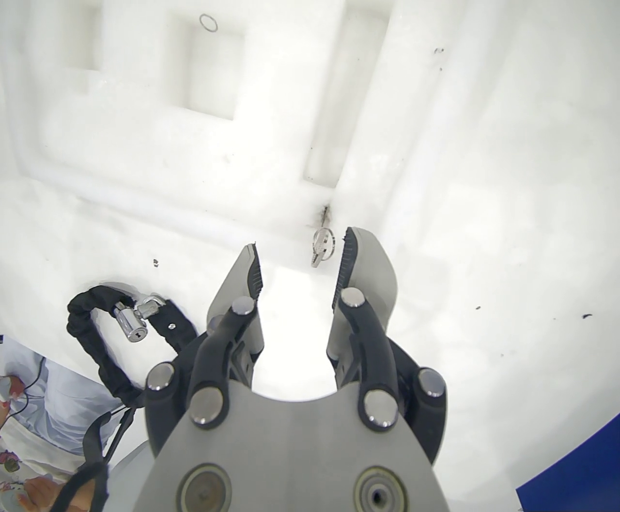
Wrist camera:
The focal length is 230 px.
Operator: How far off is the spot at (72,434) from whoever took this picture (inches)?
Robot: 22.5 in, roughly.
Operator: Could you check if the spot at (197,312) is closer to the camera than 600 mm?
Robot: Yes.
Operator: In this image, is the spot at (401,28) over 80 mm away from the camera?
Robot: Yes.
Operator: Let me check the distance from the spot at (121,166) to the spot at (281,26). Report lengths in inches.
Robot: Estimated: 5.5 in.
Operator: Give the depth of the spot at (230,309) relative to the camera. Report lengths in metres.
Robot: Roughly 0.088 m.
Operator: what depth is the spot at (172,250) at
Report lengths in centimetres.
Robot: Looks like 22.8 cm.
